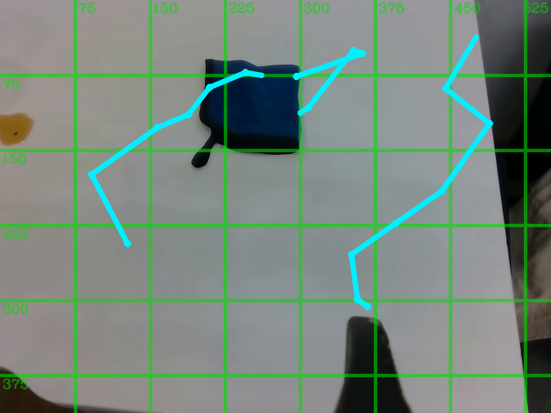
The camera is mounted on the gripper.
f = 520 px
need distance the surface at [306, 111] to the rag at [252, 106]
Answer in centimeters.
6.1 centimeters or so.

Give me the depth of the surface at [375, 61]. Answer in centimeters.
Looks like 62.7 centimeters.

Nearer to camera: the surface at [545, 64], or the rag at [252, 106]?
I'd say the rag at [252, 106].

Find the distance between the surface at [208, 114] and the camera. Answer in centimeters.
Depth: 57.7 centimeters.

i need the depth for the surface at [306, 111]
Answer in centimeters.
59.2 centimeters from the camera.

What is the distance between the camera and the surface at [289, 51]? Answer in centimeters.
Its depth is about 63.5 centimeters.

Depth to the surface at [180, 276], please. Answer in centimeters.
50.0 centimeters from the camera.

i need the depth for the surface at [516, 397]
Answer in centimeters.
Approximately 44.8 centimeters.

